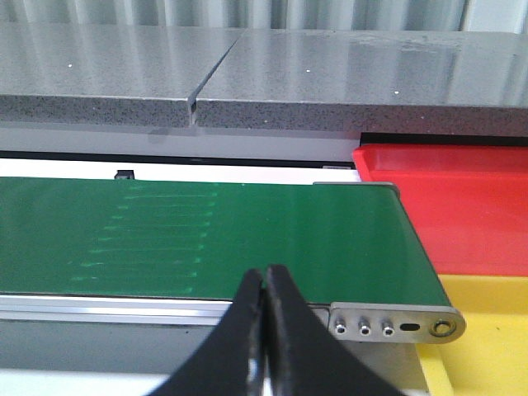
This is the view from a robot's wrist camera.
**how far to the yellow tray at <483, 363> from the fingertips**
Roughly 25 cm.

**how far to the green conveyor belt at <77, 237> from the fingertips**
Roughly 24 cm.

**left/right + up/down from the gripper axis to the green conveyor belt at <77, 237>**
Left 14 cm; down 7 cm.

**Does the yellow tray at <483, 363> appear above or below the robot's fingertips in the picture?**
Below.

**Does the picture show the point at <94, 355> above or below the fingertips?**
Below.

